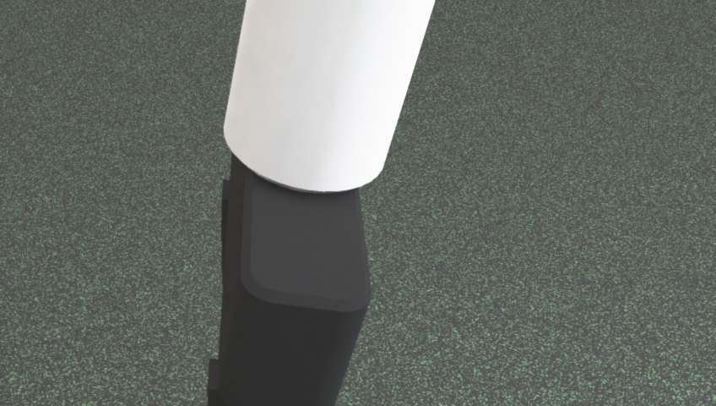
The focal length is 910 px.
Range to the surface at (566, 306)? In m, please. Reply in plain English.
As far as I can tell, the surface at (566, 306) is 1.10 m from the camera.
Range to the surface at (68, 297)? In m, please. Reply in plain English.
As far as I can tell, the surface at (68, 297) is 1.11 m from the camera.
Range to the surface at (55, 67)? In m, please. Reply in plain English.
As far as I can tell, the surface at (55, 67) is 2.14 m from the camera.
